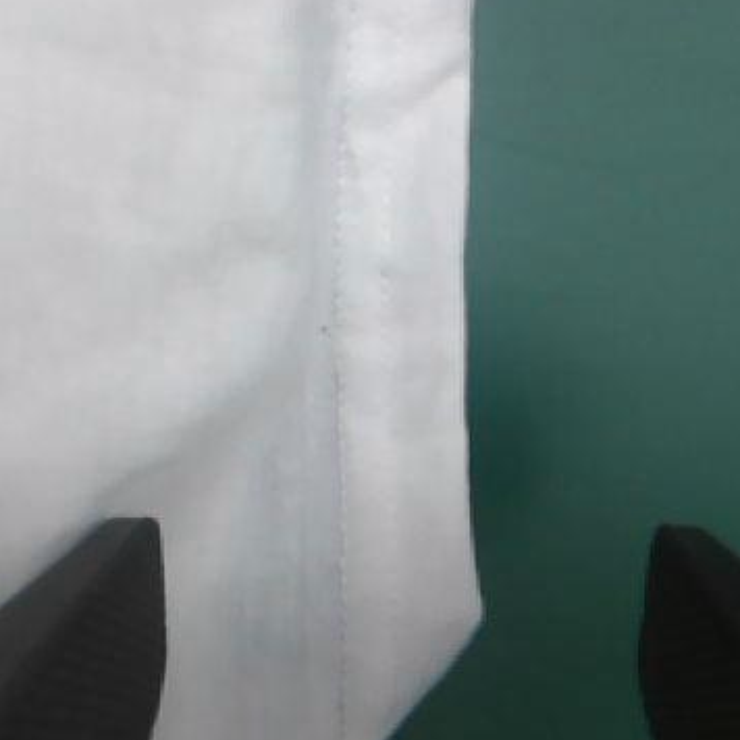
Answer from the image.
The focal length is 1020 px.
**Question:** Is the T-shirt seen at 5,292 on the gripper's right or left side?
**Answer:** left

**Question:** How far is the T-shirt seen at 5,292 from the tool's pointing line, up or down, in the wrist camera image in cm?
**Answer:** up: 3.5

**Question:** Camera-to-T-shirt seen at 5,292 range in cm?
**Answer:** 11.9

